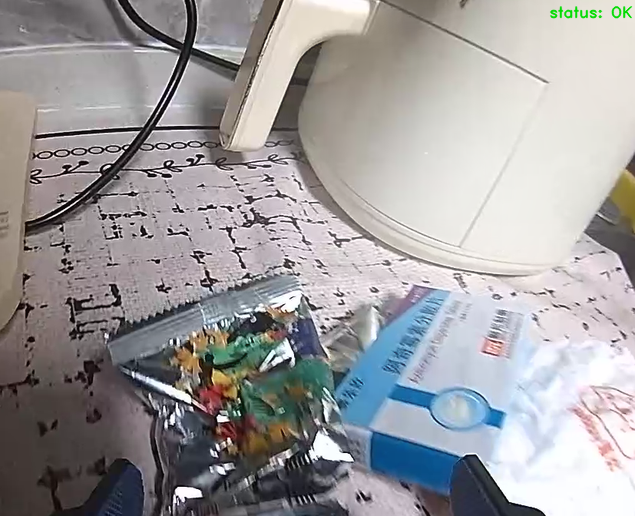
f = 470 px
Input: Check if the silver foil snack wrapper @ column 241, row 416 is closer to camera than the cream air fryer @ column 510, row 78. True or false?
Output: True
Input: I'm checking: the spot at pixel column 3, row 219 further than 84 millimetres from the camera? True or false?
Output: True
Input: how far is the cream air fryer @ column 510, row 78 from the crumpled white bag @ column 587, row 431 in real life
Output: The distance of the crumpled white bag @ column 587, row 431 from the cream air fryer @ column 510, row 78 is about 164 millimetres.
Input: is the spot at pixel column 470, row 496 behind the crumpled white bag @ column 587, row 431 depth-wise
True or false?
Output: False
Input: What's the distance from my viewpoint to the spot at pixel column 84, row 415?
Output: The camera is separated from the spot at pixel column 84, row 415 by 151 millimetres.
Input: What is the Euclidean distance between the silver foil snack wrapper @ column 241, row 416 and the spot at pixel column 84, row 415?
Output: In the real scene, the silver foil snack wrapper @ column 241, row 416 and the spot at pixel column 84, row 415 are separated by 61 millimetres, point to point.
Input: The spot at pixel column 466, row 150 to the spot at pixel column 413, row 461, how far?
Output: The spot at pixel column 466, row 150 and the spot at pixel column 413, row 461 are 158 millimetres apart.
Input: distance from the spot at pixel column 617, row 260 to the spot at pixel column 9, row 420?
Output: The vector from the spot at pixel column 617, row 260 to the spot at pixel column 9, row 420 has a length of 452 millimetres.
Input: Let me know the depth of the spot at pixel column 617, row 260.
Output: In this image, the depth of the spot at pixel column 617, row 260 is roughly 368 millimetres.
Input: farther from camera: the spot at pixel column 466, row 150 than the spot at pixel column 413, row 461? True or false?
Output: True
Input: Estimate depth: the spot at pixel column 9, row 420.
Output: The depth of the spot at pixel column 9, row 420 is 138 millimetres.
